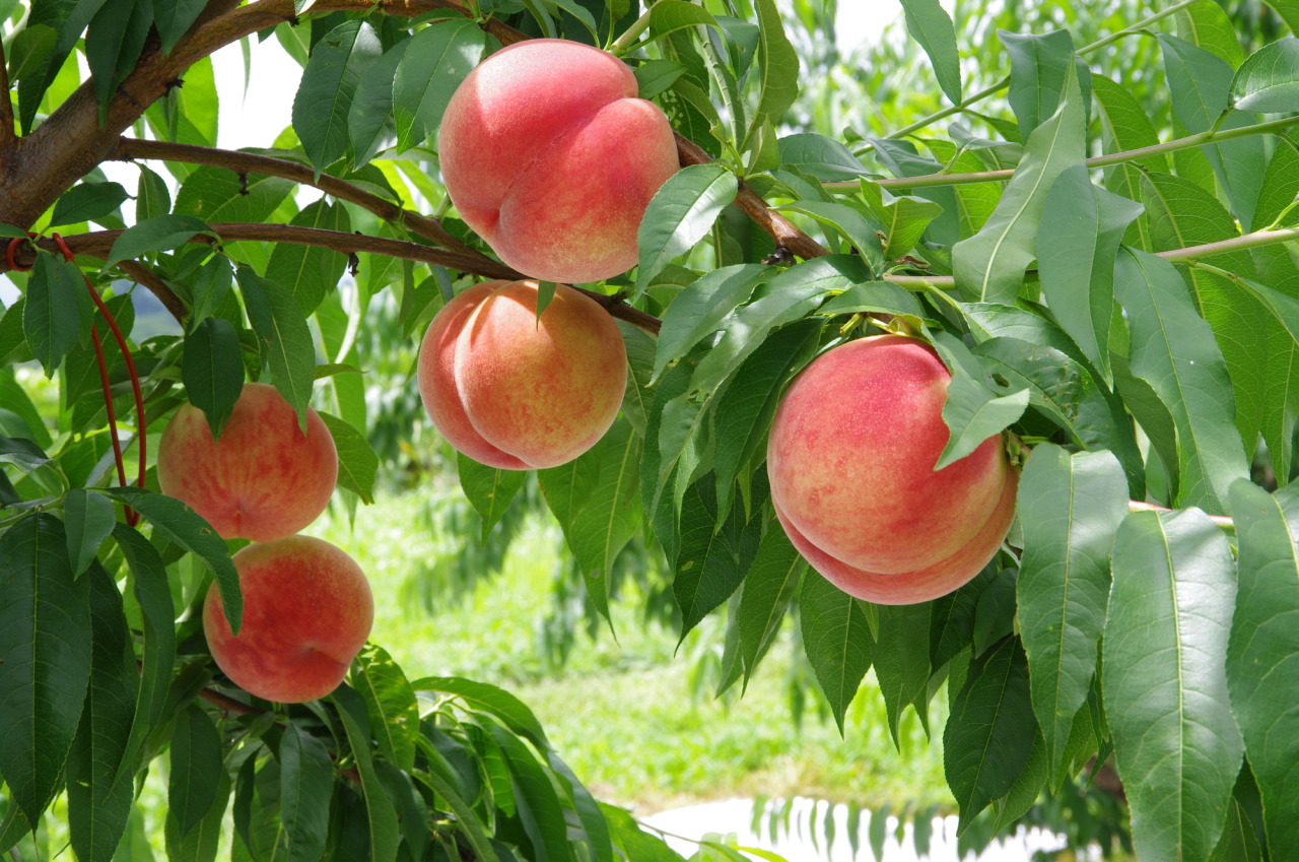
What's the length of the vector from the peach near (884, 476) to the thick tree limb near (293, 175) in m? 0.300 m.
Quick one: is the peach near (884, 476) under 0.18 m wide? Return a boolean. True
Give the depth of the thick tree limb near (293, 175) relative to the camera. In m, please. 0.671 m.
